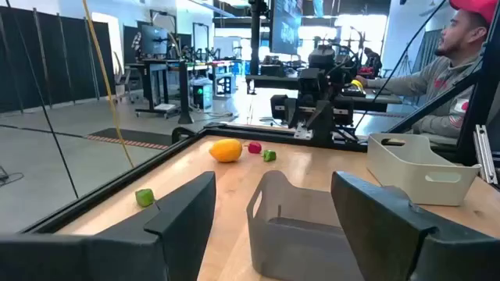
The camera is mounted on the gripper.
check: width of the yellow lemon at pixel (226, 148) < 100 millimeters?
yes
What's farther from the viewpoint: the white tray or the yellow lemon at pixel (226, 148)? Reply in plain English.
It would be the yellow lemon.
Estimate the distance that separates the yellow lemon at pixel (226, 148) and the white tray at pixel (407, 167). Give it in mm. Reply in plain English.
I get 373 millimeters.
